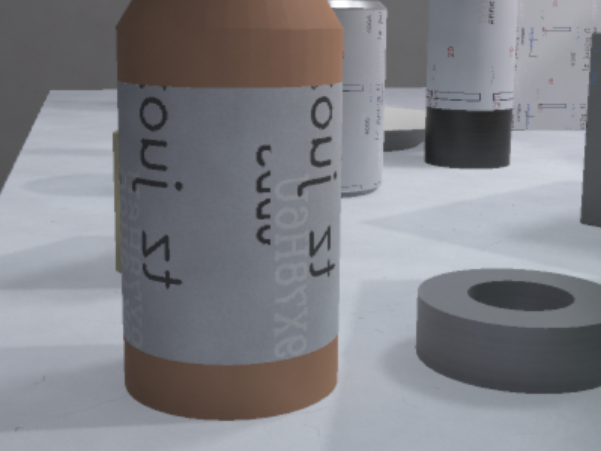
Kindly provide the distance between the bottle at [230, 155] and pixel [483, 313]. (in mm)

Around 91 mm.

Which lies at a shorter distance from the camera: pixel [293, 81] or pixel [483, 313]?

Pixel [293, 81].

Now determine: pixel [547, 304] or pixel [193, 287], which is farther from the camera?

Pixel [547, 304].

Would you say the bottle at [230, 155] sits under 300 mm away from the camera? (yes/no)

Yes.

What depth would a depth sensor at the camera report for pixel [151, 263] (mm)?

Around 245 mm.

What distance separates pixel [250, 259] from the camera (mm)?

Around 239 mm.

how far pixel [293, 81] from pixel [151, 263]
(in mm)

Around 59 mm.

